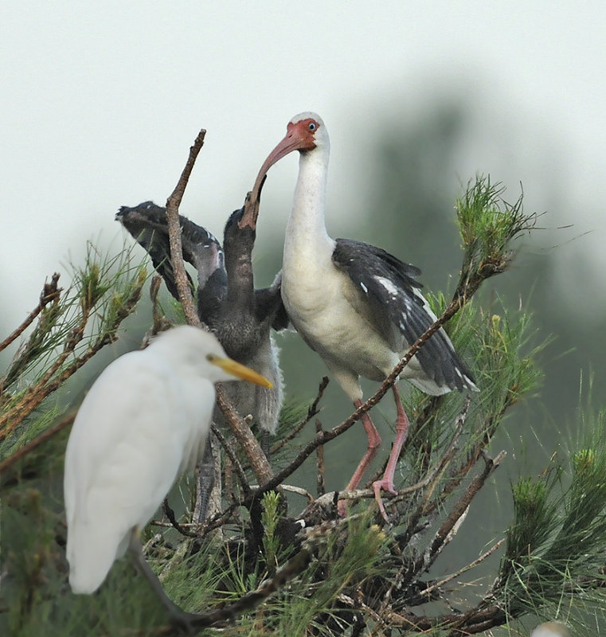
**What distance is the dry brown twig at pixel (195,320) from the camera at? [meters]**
2.42 meters

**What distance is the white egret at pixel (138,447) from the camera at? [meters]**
1.71 meters

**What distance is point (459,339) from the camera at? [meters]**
2.78 meters

